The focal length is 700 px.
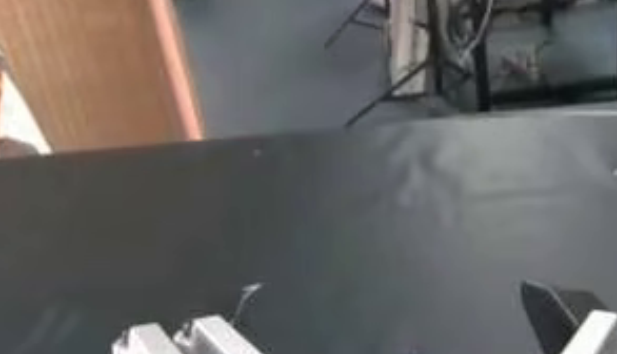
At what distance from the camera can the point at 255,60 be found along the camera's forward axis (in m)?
3.429

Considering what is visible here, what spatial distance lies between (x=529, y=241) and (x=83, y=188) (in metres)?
0.361

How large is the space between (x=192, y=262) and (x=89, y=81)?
167.1 cm

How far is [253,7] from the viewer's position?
4.268m

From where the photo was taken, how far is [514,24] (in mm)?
3244

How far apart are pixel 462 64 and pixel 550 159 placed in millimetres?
1952

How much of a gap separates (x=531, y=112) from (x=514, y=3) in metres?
3.101

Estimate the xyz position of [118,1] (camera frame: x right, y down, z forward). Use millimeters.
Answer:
(-529, -496, 1964)

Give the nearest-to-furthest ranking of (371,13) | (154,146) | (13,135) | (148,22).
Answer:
(154,146) → (13,135) → (148,22) → (371,13)

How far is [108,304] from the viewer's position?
439mm

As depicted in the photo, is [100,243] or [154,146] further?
[154,146]

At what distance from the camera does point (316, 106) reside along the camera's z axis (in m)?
2.798

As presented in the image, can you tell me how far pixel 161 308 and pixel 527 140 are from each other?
0.977ft

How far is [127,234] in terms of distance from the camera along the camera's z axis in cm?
50.9

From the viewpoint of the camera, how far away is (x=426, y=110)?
2.478 meters

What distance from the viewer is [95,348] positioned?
1.330 feet

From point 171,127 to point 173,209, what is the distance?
1.669 metres

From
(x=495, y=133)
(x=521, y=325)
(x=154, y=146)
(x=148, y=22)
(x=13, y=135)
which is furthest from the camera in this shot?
(x=148, y=22)

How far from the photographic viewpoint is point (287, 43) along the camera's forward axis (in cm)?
354.6

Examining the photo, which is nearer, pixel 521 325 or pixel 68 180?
pixel 521 325

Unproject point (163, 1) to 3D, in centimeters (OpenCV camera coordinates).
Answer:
(-31.9, -39.1, 154.3)

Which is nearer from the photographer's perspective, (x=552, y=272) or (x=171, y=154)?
(x=552, y=272)

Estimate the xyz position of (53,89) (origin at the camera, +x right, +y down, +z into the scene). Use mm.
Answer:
(-707, -247, 1980)
